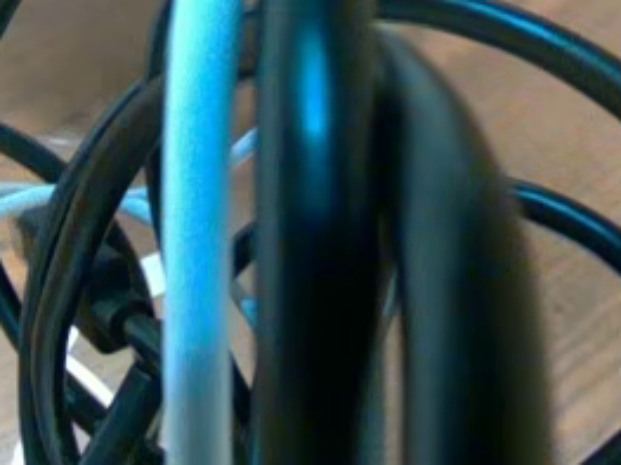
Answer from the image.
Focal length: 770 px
The distance between the lens and the surface at (31, 76) is 30.2 centimetres.
The distance between the lens and the surface at (3, 168) is 29.5 centimetres.
The distance between the lens and the surface at (591, 116) is 34.3 centimetres.
The distance between the lens and the surface at (345, 97) is 6.6 centimetres.
